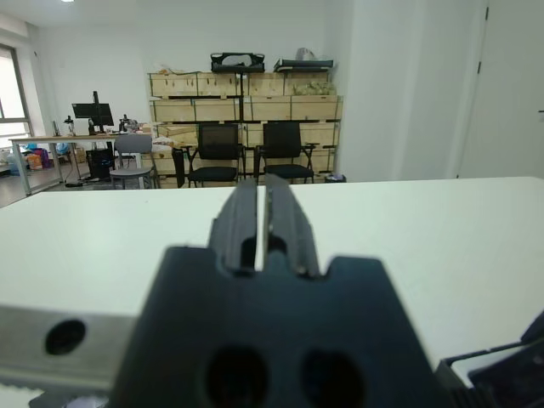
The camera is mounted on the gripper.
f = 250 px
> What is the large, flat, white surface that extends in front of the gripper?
A white tabletop
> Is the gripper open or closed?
Closed, or very nearly so
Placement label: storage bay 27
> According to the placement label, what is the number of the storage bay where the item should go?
The item should go in storage bay 27.
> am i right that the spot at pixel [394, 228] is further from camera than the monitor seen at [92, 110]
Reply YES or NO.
NO
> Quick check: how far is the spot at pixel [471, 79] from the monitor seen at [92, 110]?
4.16 metres
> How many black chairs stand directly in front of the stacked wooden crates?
There are two black chairs in front of the crates.
